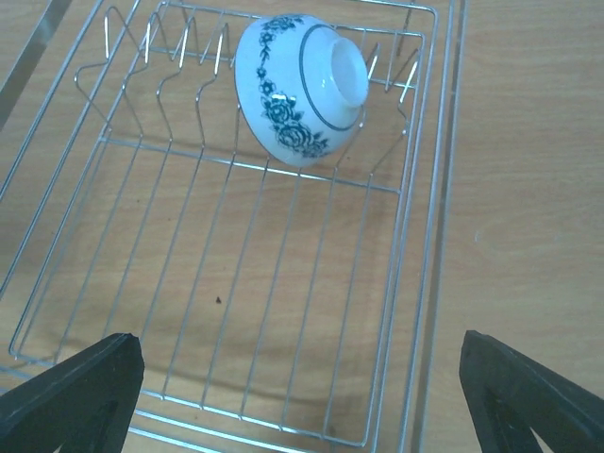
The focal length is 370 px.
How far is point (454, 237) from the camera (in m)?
0.323
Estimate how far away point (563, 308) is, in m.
0.299
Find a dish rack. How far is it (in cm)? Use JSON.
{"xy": [274, 285], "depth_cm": 31.6}
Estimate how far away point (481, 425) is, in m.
0.085
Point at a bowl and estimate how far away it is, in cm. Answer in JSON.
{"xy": [300, 73], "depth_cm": 24.7}
